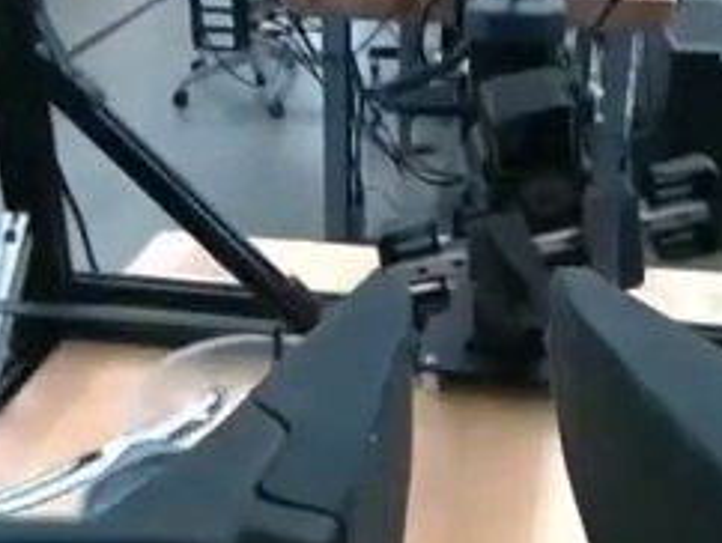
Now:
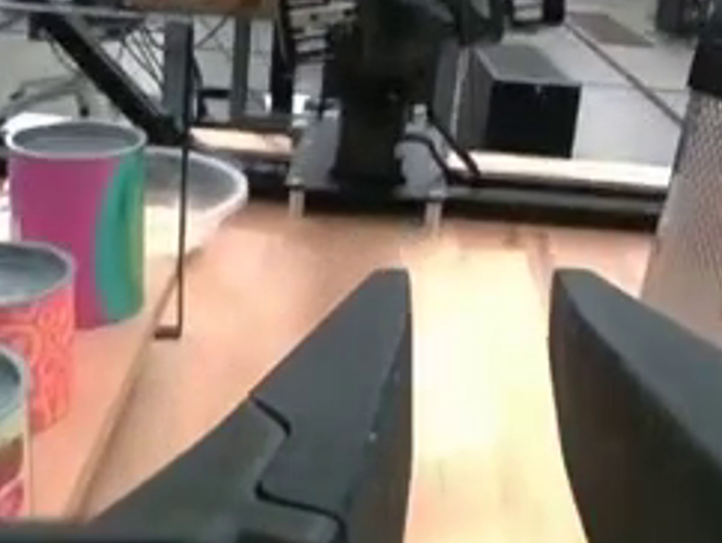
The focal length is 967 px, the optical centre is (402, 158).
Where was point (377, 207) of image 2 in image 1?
[520, 377]
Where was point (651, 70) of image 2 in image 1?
out of view
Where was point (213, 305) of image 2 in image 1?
out of view
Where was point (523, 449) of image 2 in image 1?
out of view
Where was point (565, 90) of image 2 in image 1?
out of view
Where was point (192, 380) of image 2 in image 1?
out of view
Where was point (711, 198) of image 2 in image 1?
out of view
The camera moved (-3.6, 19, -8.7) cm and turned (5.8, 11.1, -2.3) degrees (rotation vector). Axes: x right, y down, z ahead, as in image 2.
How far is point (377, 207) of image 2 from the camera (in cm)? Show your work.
Match in image 1: (520, 377)
Lens distortion: small
Corrected for the turn = (520, 377) rotated by (-5.8, -11.1, 2.3) degrees = (321, 483)
Parallax in y = 483 - 207 = 276 px
Pixels from centre = 483 - 158 = 325 px
Depth = (focal length · move down - pixels from centre · move ahead) / parallax = (967 · 19 - 325 · (-8.7)) / 276 = (18373 - (-2827.5)) / 276 = 21200.5 / 276 = 76.8 cm
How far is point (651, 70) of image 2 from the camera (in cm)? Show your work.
Match in image 1: out of view, so can't triangulate
Depth ≈ 474.4 cm
